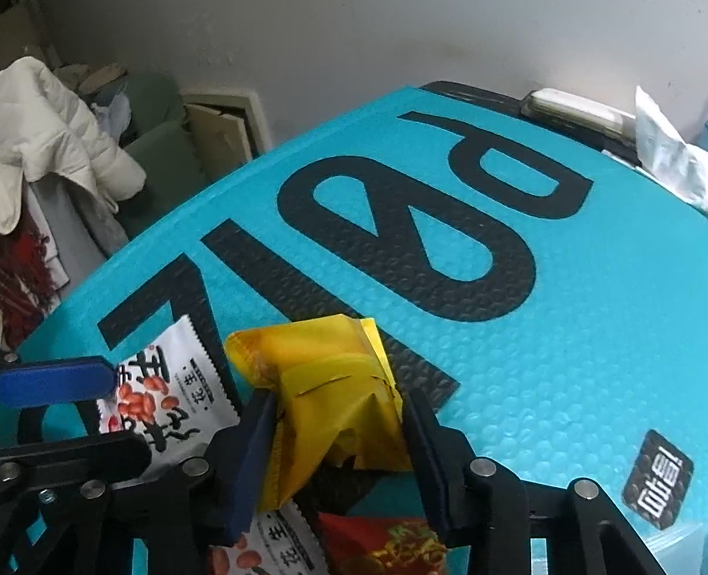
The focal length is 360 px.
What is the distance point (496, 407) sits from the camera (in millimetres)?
132

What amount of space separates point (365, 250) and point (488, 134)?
0.553 ft

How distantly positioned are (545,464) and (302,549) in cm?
9.5

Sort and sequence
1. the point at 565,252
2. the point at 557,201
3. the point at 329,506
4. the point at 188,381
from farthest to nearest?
the point at 557,201
the point at 565,252
the point at 188,381
the point at 329,506

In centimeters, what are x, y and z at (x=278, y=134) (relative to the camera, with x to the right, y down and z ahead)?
(-16.0, -33.5, 71.7)

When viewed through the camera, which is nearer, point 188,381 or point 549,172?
point 188,381

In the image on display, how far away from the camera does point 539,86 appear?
1.044 feet

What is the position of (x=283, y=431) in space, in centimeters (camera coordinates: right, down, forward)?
(-2.1, 4.4, 10.1)

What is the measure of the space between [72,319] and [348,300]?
0.183 metres

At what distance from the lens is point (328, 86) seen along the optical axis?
1.748 ft

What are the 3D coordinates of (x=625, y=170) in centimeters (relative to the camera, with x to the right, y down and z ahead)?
(22.9, -10.1, 22.7)

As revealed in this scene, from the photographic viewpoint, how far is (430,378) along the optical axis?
0.472 feet

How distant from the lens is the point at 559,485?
106mm

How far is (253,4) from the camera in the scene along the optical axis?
19.04 inches

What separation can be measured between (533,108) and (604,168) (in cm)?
10.6

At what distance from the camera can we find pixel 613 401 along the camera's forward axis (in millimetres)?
123

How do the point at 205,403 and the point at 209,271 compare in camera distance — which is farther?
the point at 209,271

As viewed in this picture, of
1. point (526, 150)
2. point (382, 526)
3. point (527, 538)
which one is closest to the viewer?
point (527, 538)

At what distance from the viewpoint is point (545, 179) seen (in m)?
0.223

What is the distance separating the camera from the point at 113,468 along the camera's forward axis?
0.268ft

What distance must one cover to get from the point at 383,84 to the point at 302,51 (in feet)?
0.563

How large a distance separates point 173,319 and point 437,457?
0.155 m
